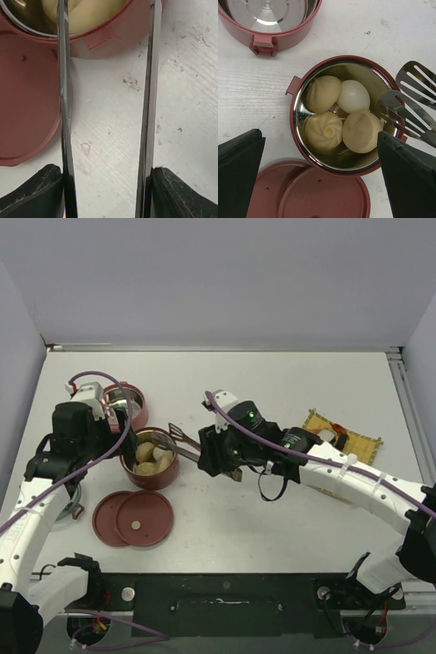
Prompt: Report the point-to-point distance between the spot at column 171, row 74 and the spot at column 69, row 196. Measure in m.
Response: 0.21 m

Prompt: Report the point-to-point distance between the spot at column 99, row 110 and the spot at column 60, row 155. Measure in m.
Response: 0.06 m

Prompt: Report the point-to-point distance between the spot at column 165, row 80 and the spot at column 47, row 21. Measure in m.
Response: 0.13 m

